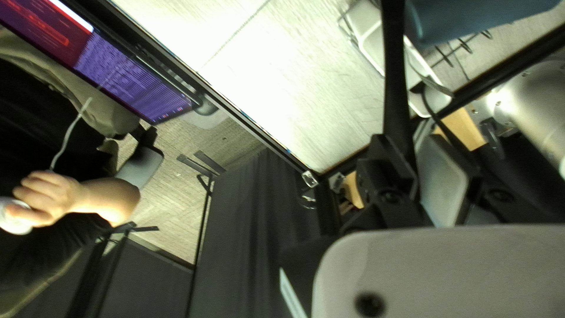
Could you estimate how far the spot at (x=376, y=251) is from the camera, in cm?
Approximately 7.9 centimetres.
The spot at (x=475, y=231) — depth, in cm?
Depth: 8.3 centimetres.
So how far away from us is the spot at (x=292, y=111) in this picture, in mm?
Approximately 542 millimetres.
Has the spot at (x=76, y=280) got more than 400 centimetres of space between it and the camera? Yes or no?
No.
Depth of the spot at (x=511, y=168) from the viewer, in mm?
821 millimetres from the camera.
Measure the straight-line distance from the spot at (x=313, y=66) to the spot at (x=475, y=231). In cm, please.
It's about 43.3 centimetres.
